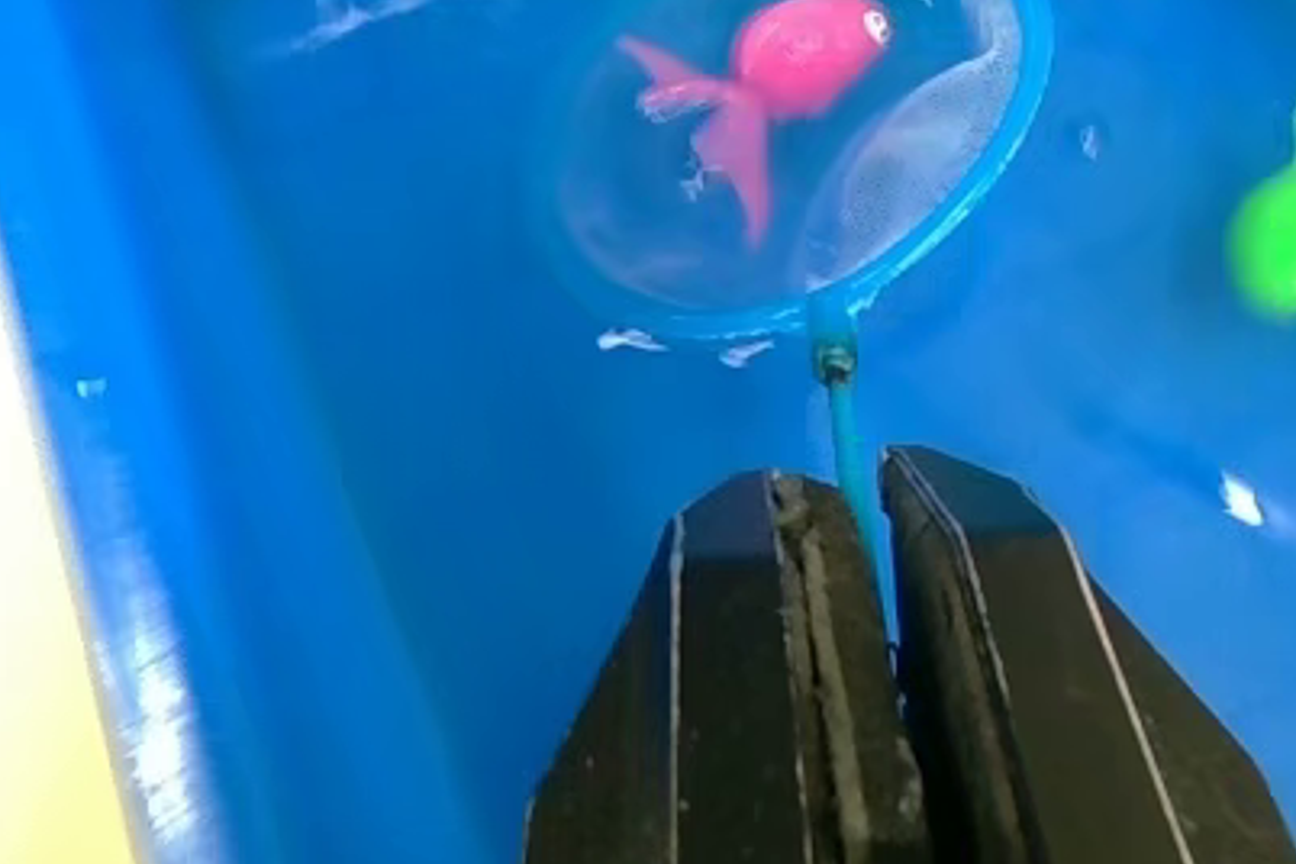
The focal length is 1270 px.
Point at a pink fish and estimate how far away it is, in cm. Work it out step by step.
Pixel: (775, 72)
Edge pixels: (693, 139), (867, 1)
Apparent size = √((867 − 693)² + (139 − 1)²) = 222 px
Physical size ≈ 3.0 cm
Depth = focal length × physical size / apparent size = 1270 × 3.0 / 222 = 17.2 cm
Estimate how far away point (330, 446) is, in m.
0.162
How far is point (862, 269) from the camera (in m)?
0.156
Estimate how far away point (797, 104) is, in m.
0.166
